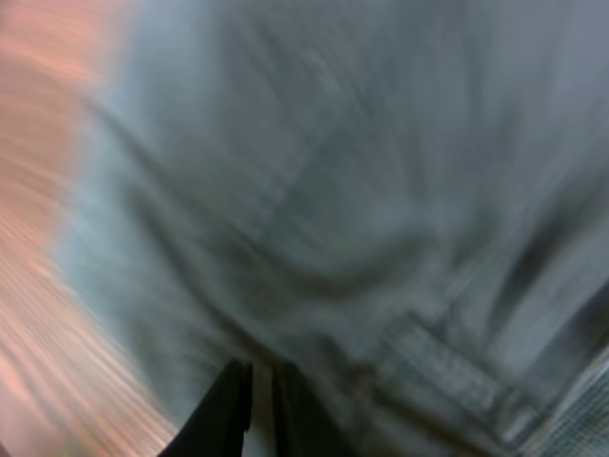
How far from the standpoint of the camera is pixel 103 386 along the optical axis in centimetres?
27.2

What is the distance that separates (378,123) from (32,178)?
0.265 metres

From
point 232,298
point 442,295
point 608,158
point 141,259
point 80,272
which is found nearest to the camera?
point 608,158

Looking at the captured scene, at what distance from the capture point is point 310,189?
197mm

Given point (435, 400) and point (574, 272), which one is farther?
point (435, 400)

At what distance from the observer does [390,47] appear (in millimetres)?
178

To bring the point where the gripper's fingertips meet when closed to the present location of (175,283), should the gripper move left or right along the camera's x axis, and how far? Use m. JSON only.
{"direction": "left", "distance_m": 0.066}

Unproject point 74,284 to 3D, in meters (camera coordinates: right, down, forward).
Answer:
(-0.165, 0.041, 0.279)

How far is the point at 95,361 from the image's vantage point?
27.3 cm

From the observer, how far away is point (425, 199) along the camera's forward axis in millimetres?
176

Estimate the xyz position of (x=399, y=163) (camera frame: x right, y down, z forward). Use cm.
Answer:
(3.9, -2.8, 17.9)

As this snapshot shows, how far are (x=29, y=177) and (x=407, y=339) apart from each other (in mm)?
293

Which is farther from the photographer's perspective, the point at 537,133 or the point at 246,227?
the point at 246,227

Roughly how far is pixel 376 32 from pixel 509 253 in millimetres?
106

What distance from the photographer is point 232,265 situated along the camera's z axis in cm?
21.9

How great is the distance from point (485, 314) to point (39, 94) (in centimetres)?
31.9

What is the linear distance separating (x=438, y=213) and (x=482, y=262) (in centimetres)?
2.5

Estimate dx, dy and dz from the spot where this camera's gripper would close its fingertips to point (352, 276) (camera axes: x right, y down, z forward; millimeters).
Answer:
(31, -13, 97)

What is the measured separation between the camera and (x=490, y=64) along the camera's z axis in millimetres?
163

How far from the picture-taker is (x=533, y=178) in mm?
159

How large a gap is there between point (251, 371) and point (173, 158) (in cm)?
12.7

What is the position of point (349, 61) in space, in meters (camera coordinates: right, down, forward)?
(0.020, -0.074, 0.186)

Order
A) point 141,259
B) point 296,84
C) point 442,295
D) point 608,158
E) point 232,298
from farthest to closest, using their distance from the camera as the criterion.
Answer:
point 141,259 > point 232,298 > point 296,84 > point 442,295 > point 608,158

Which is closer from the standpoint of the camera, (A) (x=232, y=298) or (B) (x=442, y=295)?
(B) (x=442, y=295)

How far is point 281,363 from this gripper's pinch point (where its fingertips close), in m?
0.120

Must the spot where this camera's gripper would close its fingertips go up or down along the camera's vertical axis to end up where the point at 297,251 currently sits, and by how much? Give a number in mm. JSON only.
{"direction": "up", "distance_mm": 23}

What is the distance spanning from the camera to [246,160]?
211 millimetres
